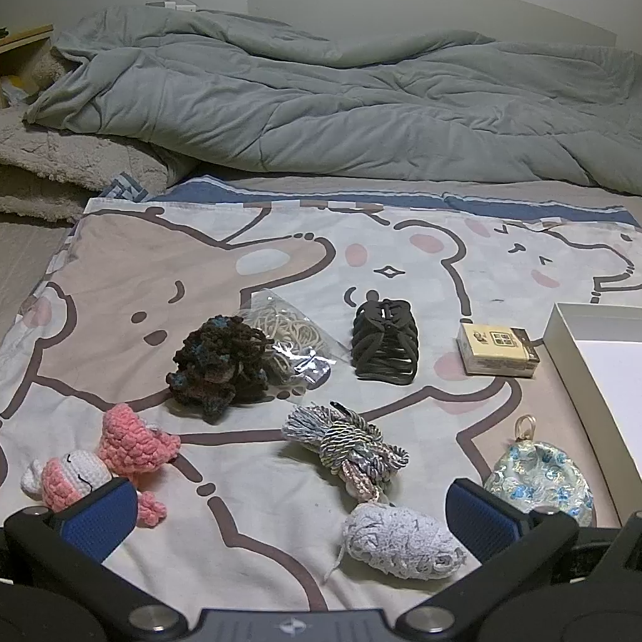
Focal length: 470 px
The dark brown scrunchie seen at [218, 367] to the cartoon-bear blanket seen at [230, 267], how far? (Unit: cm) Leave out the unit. 21.6
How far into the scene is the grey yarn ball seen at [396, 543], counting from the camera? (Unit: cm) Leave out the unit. 27.2
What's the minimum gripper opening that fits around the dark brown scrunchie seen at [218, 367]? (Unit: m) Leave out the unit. 0.085
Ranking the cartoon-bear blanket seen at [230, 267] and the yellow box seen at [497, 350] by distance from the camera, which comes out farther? cartoon-bear blanket
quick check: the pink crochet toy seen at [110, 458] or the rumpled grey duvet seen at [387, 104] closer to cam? pink crochet toy
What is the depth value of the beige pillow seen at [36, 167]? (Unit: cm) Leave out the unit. 61.1
